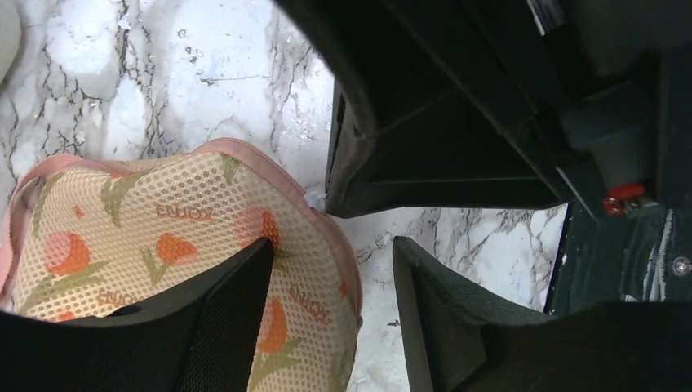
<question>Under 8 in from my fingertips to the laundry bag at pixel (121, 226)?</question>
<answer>yes</answer>
